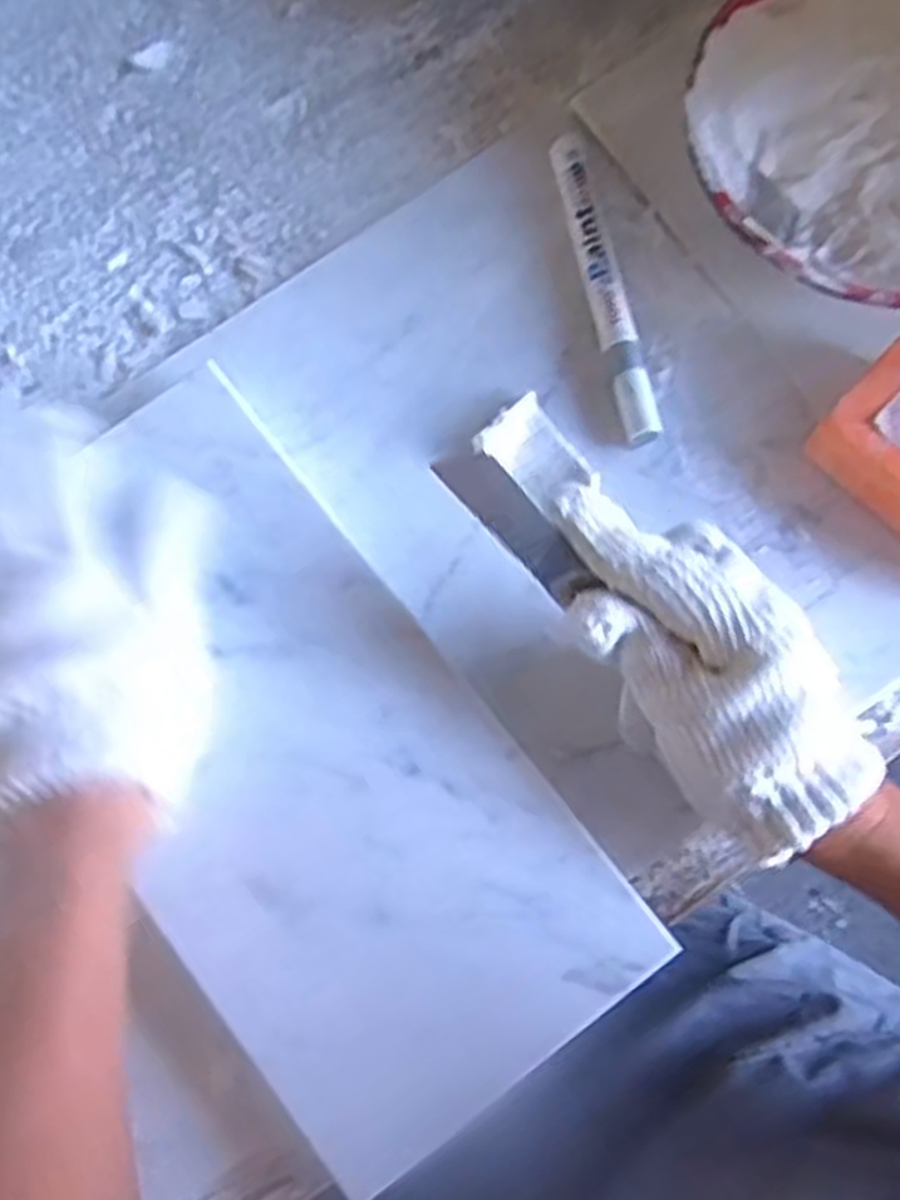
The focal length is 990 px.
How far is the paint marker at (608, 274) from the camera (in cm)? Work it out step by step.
Opposite edges: (561, 136), (647, 442)
Physical size parallel to the image plane ≈ 13.8 cm
Size in the image = √((647 - 561)² + (442 - 136)²) = 318 px
Depth = focal length × physical size / size in the image = 990 × 13.8 / 318 = 43.0 cm
